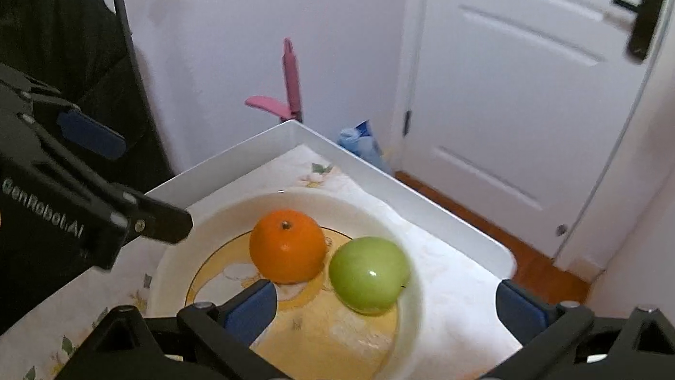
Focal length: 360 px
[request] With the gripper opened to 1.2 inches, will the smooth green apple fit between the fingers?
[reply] No.
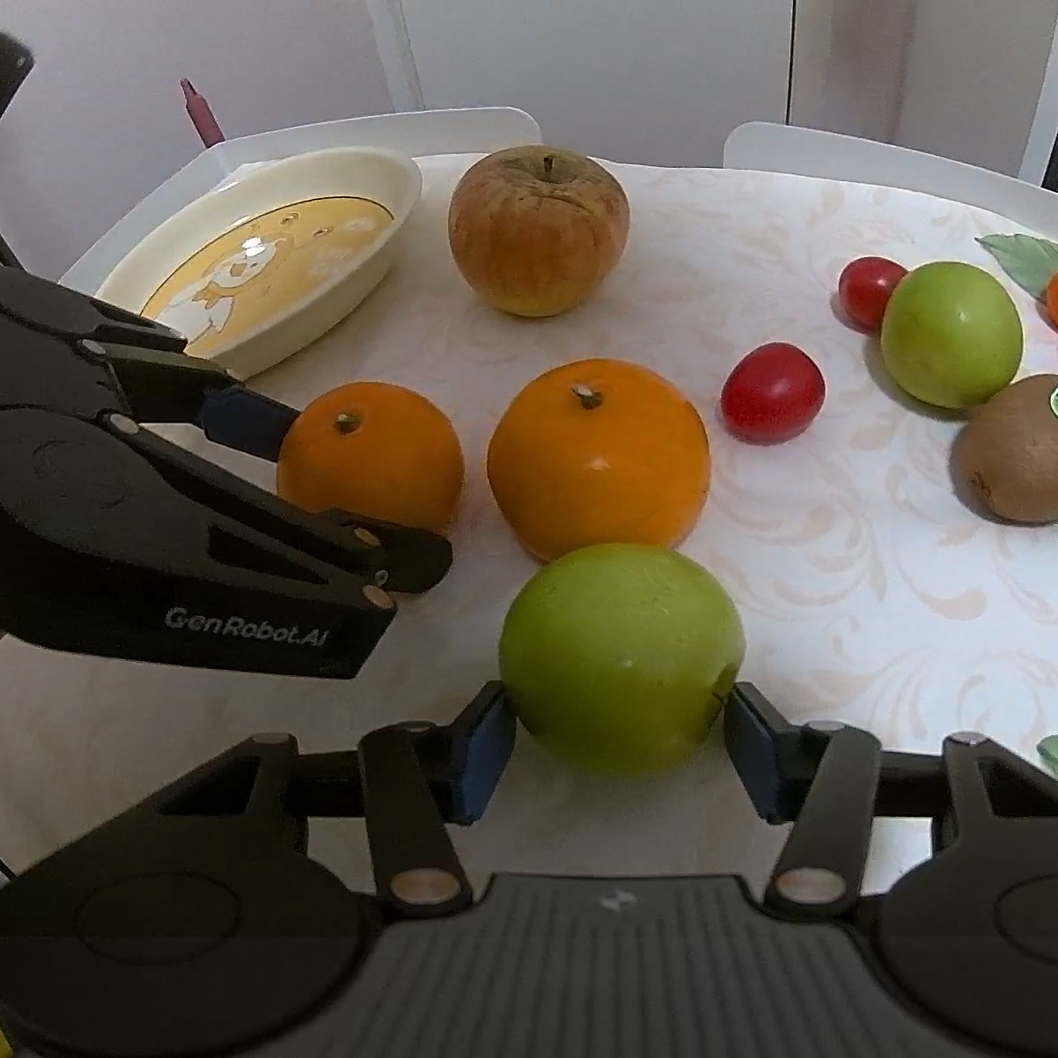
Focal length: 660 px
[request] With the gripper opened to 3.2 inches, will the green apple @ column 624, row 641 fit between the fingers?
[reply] Yes.
